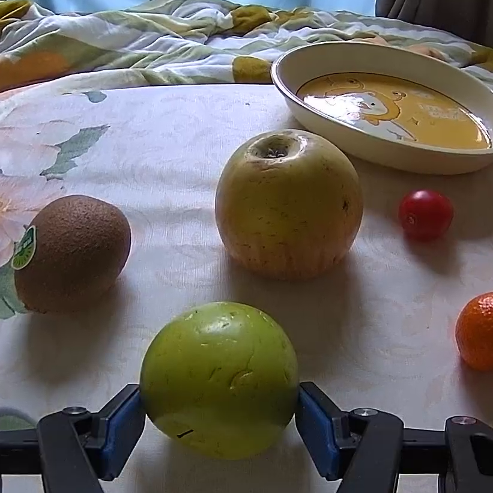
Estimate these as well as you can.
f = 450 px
Question: Planning a pinch grasp on the large green apple at pixel (288, 202): how wide is it?
(A) 6.5cm (B) 3.3cm
Answer: (A) 6.5cm

Question: Please estimate how far the large green apple at pixel (288, 202) lies from the orange fruit at pixel (492, 332).
(A) 10.0cm (B) 14.3cm
Answer: (A) 10.0cm

Question: Is it the orange fruit at pixel (492, 332) or the cream plate at pixel (375, 139) that's farther from the camera?
(A) the orange fruit (B) the cream plate
Answer: (B) the cream plate

Question: How much distance separates the camera from the large green apple at pixel (288, 202)?
(A) 64.1cm (B) 33.6cm (C) 17.6cm (D) 122.4cm
Answer: (C) 17.6cm

